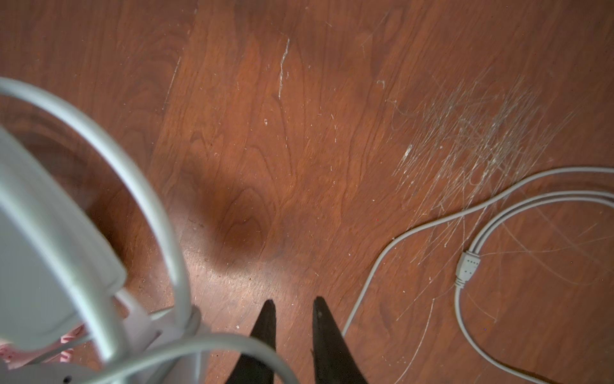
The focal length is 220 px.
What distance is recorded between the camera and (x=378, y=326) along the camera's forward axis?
235mm

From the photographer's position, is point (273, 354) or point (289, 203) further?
point (289, 203)

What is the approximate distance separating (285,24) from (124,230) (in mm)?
267

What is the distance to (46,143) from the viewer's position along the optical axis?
0.24 metres

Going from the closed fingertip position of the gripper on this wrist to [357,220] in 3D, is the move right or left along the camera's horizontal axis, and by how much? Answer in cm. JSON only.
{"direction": "right", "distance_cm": 6.7}

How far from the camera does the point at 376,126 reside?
0.21m

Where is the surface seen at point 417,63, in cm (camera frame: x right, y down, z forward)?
(11.6, -10.9, 20.3)

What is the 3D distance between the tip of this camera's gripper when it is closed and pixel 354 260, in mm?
150

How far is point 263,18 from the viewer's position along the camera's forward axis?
208 mm

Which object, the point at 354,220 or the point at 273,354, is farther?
the point at 354,220

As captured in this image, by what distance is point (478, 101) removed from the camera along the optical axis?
203 mm

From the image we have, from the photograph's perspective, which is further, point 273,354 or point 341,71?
point 341,71

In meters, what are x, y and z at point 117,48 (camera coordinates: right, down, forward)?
(-0.181, -0.133, 0.221)

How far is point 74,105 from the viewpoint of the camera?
231 mm

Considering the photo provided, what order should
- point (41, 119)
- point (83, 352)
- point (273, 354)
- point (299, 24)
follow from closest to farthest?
point (273, 354) → point (299, 24) → point (41, 119) → point (83, 352)

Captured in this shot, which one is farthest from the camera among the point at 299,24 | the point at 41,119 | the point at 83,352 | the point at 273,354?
the point at 83,352

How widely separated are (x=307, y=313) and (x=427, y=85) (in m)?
0.25

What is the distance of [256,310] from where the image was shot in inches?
9.56

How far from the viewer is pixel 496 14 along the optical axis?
0.19m

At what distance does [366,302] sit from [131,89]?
1.067ft

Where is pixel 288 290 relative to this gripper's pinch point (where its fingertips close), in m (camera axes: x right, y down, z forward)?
(-0.005, 0.056, 0.143)

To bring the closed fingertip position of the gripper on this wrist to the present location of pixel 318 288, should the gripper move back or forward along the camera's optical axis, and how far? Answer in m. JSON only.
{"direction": "forward", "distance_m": 0.140}

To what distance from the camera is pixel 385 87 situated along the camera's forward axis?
20.7cm

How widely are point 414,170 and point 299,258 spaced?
14.5cm

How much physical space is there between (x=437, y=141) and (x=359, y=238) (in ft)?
0.38

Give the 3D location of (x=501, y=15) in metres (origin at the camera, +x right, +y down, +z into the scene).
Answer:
(0.187, -0.144, 0.193)

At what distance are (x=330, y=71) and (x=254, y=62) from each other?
7.5 centimetres
